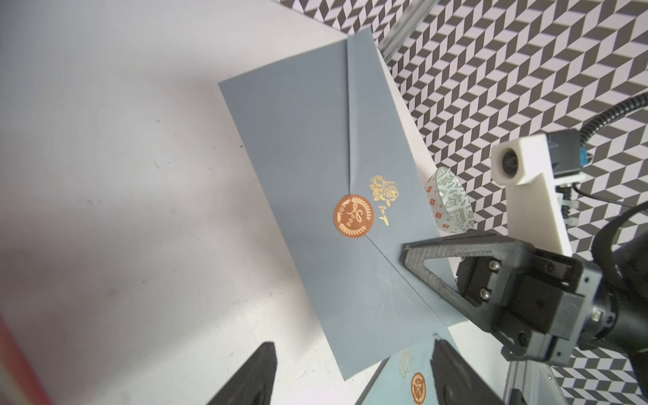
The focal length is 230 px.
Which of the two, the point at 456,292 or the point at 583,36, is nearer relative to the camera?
the point at 456,292

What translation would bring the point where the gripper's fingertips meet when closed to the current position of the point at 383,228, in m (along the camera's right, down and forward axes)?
(0.030, -0.043, 0.073)

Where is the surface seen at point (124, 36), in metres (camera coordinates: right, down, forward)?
(-0.196, -0.151, 0.203)

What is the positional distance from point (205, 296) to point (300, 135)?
13.5cm

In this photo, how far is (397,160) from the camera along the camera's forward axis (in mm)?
167

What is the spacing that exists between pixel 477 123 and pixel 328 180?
0.51 m

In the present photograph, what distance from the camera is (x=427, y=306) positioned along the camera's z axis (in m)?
0.17

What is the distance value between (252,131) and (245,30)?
0.24 meters

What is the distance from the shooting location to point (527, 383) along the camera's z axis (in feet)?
1.45

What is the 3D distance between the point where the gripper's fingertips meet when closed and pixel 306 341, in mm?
133

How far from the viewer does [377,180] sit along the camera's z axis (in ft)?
0.55

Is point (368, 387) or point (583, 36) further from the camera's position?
point (583, 36)

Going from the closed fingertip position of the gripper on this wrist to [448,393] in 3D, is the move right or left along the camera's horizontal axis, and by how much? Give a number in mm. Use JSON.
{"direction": "right", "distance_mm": 35}

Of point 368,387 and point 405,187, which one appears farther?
point 368,387

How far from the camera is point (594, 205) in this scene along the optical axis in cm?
42.8

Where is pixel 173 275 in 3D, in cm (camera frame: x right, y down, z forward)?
(-12.5, 4.1, 16.6)

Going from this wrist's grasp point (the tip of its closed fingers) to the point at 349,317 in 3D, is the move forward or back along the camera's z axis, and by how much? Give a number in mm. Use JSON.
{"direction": "forward", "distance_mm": 73}

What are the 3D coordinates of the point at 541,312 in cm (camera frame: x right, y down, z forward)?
(12.1, 5.4, 13.8)

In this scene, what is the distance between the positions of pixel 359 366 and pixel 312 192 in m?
0.13

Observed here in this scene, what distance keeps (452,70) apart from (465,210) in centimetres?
32.1

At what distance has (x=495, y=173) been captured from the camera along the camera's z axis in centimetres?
18.4

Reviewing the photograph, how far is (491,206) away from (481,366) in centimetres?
32.9

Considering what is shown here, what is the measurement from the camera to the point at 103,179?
0.16 meters

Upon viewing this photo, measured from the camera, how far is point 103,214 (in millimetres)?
154

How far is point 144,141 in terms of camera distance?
184 mm

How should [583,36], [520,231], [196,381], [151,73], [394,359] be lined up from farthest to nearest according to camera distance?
[583,36], [394,359], [151,73], [520,231], [196,381]

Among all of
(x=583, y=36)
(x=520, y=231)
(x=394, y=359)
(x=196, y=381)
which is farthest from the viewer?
(x=583, y=36)
